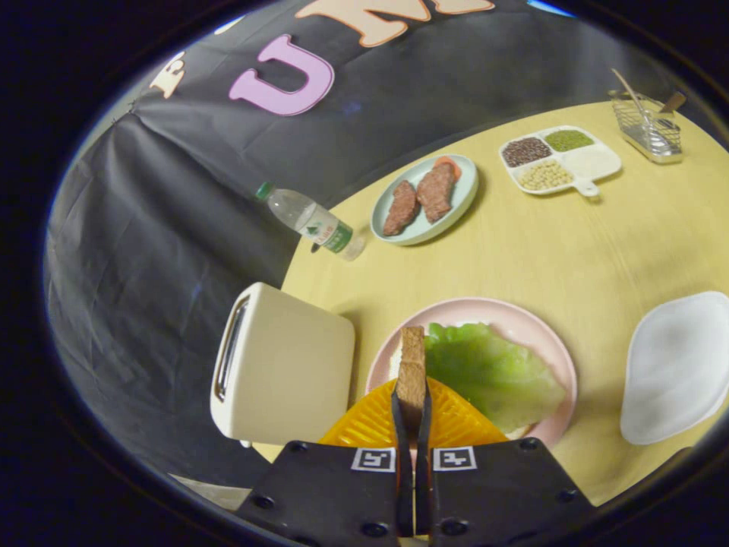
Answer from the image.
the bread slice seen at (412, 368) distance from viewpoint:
0.122 metres
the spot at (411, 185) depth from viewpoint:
0.436 metres
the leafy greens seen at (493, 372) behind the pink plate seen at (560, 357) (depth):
0.032 metres
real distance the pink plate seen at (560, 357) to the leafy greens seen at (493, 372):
0.056 metres
